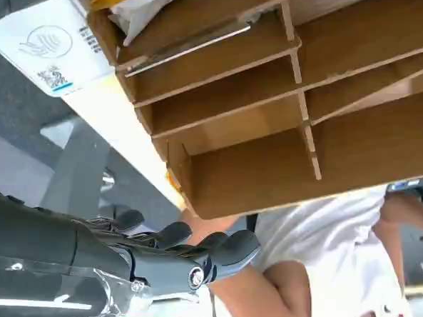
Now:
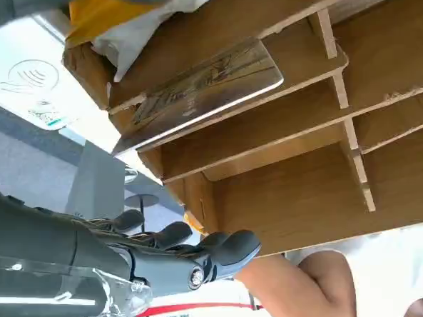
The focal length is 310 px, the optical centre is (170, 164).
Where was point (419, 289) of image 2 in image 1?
[369, 302]
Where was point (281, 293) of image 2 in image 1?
[244, 297]
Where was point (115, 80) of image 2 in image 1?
[124, 44]
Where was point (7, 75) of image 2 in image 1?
[27, 37]
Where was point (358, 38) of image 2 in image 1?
[313, 36]
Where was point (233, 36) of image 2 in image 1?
[219, 15]
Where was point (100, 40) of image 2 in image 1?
[117, 8]
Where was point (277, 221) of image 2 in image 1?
[243, 188]
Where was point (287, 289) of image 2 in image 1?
[250, 293]
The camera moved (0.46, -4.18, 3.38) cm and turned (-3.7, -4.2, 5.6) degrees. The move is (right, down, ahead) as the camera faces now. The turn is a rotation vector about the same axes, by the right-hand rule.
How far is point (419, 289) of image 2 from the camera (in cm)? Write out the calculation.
Match in image 1: (369, 302)
Lens distortion: small
Without the rotation = (369, 302) rotated by (3.7, 4.2, -5.6) degrees = (409, 264)
Shift in y = 264 − 289 = -25 px
Pixels from centre = 264 − 164 = 100 px
Depth = (focal length × move down − pixels from centre × move ahead) / shift = (310 × (-4.18) − 100 × 3.38) / (-25) = (-1295.8 − 338) / (-25) = -1633.8 / (-25) = 65.4 cm
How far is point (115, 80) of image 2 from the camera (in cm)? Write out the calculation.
Match in image 1: (124, 44)
Lens distortion: small
Without the rotation = (124, 44) rotated by (3.7, 4.2, -5.6) degrees = (133, 26)
Shift in y = 26 − 80 = -54 px
Pixels from centre = 26 − 164 = -138 px
Depth = (focal length × move down − pixels from centre × move ahead) / shift = (310 × (-4.18) − (-138) × 3.38) / (-54) = (-1295.8 − (-466.44)) / (-54) = -829.36 / (-54) = 15.4 cm
